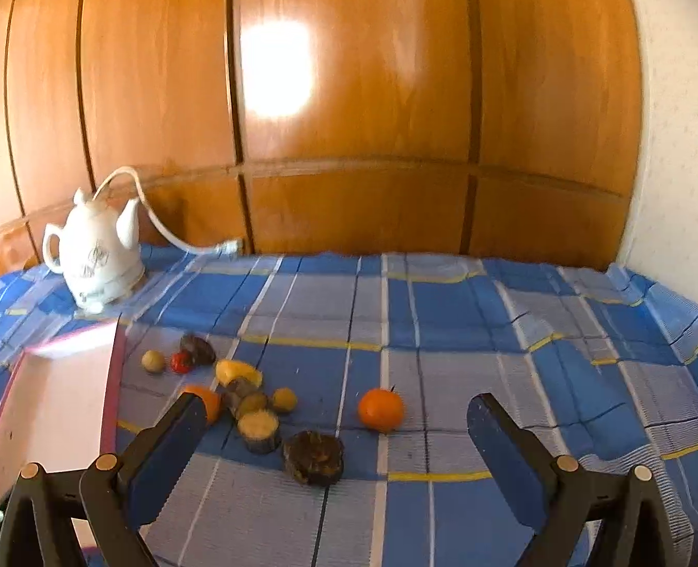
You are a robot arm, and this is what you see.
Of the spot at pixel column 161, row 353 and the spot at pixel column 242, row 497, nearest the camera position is the spot at pixel column 242, row 497.
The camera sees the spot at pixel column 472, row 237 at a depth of 0.54 m.
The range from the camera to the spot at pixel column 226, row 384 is 0.26 m.
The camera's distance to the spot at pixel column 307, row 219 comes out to 0.54 m.
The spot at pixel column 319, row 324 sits 0.39 m from the camera.
